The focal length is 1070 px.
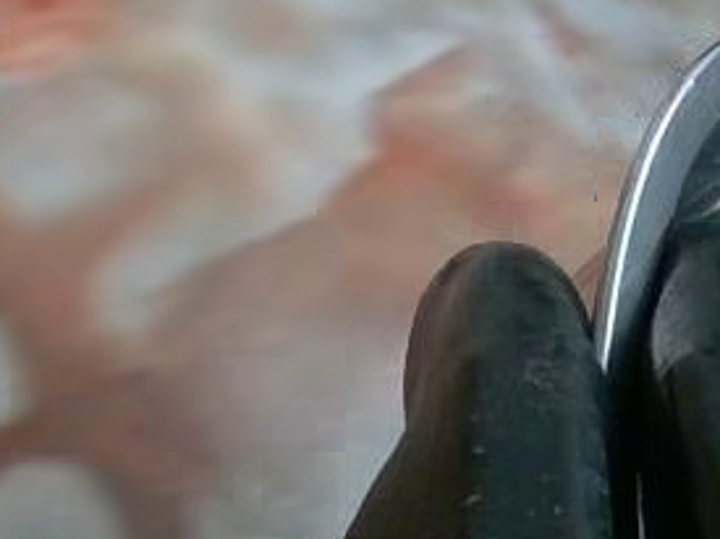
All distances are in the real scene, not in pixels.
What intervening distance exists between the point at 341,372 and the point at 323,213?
4.0 cm

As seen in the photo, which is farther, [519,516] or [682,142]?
[682,142]

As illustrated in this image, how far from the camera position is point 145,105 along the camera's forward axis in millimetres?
218

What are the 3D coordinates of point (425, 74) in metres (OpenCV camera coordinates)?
(0.018, -0.052, 0.279)

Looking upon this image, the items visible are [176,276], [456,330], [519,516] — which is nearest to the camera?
[519,516]

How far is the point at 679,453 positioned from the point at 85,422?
0.391 ft

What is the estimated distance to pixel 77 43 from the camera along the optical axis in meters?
0.22

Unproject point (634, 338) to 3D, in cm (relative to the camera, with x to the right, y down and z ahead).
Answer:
(2.3, 0.6, 8.7)

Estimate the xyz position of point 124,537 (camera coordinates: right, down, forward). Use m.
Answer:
(-0.033, 0.039, 0.160)

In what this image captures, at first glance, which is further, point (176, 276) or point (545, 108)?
point (545, 108)

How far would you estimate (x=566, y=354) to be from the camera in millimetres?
76

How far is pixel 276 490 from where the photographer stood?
17.7 centimetres

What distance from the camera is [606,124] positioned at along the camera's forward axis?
12.36 inches

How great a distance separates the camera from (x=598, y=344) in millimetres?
83

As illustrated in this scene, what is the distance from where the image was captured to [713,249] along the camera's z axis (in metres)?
0.09

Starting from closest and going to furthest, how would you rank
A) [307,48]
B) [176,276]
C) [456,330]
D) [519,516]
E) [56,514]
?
[519,516]
[456,330]
[56,514]
[176,276]
[307,48]

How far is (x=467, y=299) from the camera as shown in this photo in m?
0.09

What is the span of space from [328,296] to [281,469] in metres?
0.04

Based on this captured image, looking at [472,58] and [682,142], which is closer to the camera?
[682,142]

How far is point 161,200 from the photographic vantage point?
0.20m

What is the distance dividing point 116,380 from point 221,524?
0.094 feet

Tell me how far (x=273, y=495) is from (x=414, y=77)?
5.31 inches
